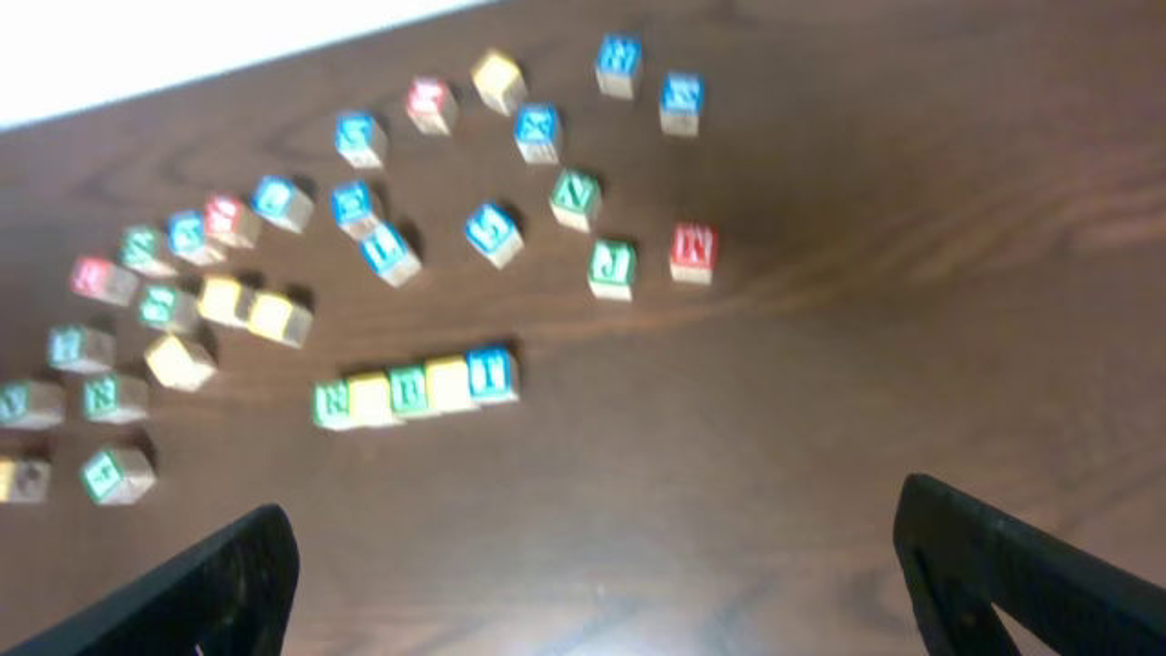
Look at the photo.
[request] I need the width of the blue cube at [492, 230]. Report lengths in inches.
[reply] 1.7 in
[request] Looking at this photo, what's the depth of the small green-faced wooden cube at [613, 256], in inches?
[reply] 17.0 in
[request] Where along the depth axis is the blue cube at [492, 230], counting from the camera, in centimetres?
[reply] 45.2 cm
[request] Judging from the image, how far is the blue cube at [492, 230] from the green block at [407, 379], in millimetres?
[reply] 129 mm
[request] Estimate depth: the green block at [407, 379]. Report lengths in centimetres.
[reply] 43.1 cm
